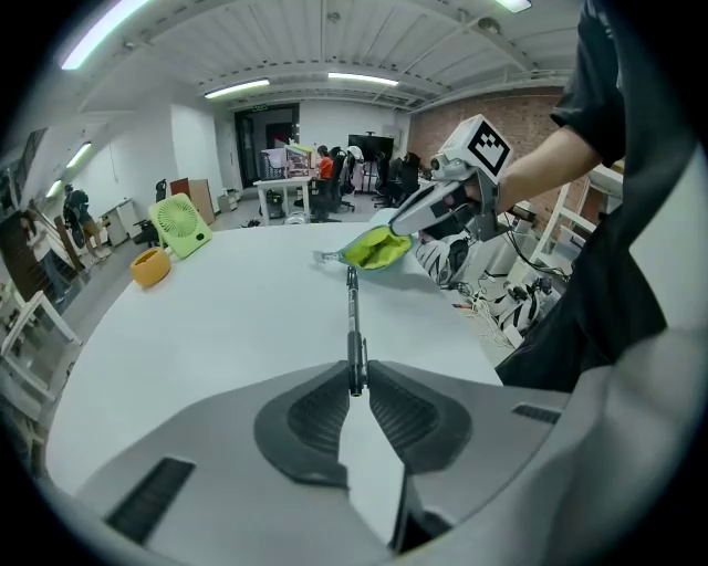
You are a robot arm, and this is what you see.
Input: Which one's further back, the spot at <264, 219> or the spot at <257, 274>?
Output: The spot at <264, 219>
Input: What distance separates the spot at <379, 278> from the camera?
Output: 0.29 m
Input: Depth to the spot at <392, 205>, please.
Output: 3.25 m
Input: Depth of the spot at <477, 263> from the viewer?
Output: 1.49 m
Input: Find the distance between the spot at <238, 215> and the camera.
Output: 2.89 m
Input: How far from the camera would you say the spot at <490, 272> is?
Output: 1.65 m
